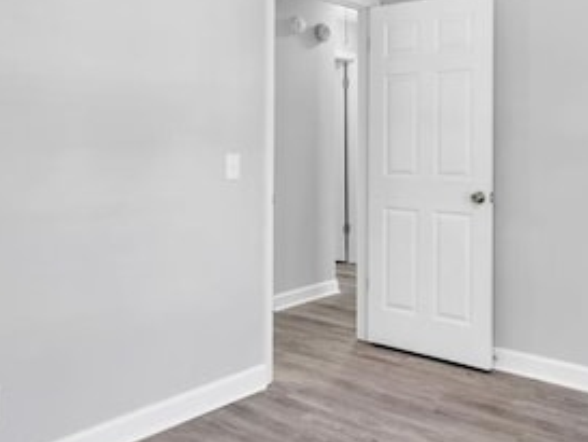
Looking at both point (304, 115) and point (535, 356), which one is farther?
point (304, 115)

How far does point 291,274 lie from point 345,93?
198 cm

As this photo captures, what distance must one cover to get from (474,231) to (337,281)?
2190 millimetres

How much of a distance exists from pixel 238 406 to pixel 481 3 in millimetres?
2366

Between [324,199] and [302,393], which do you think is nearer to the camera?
[302,393]

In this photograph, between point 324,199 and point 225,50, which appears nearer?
point 225,50

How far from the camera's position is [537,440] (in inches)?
106

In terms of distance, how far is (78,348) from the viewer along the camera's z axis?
270cm

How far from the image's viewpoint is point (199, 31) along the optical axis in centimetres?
292

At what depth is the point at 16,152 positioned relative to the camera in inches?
95.5

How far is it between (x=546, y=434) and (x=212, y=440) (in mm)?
1400

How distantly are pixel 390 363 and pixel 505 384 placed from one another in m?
0.65

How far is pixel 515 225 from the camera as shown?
3350 mm

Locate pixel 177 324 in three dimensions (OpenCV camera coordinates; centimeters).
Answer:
(-49, 44, 302)

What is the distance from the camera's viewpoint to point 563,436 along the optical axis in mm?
2712

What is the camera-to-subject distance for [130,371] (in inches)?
113

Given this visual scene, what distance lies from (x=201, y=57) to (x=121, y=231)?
855mm

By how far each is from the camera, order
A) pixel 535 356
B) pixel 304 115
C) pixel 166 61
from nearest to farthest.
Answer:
pixel 166 61, pixel 535 356, pixel 304 115

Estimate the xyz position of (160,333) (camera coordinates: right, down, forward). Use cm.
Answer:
(-56, 46, 296)

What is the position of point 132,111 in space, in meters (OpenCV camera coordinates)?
(-0.66, -0.47, 2.74)

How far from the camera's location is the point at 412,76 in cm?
357

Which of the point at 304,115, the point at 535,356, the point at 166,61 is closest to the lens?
the point at 166,61

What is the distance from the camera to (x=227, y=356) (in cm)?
324
